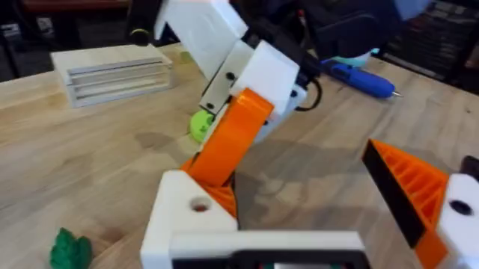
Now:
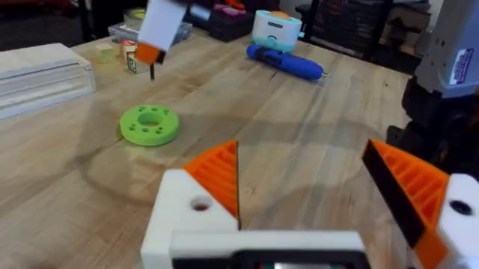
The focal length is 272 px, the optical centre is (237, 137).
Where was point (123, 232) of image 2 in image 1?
hidden
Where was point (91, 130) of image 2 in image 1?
[165, 121]
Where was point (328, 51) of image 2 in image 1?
[403, 69]
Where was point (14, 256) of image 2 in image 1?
[96, 217]
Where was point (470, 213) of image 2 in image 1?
on the gripper
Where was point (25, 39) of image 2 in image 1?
[115, 38]
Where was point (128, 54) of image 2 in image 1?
hidden
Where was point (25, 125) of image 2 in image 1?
[114, 111]
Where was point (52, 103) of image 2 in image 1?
[136, 94]
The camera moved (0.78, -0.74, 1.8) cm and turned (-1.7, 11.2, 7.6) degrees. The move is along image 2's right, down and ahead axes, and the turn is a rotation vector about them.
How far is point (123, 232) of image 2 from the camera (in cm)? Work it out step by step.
In image 1: hidden, so can't triangulate
Depth: about 29.5 cm
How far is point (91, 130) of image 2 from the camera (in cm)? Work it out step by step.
In image 1: (165, 121)
Lens distortion: small
With the camera's turn undone = (165, 121) rotated by (1.7, -11.2, -7.6) degrees = (102, 125)
Disparity in x = 102 - 91 = 11 px
Pixels from centre = 102 - 237 = -135 px
Depth = (focal length * move right - pixels from centre * move ahead) / disparity = (272 * 0.78 - (-135) * 1.8) / 11 = (212.16 - (-243)) / 11 = 455.16 / 11 = 41.4 cm
